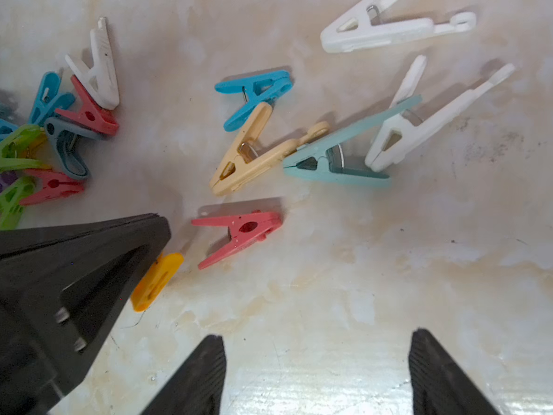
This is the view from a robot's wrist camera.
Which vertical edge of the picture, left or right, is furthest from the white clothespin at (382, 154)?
left
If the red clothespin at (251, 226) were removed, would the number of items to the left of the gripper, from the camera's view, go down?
yes
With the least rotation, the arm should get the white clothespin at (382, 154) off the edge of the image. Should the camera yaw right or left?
left
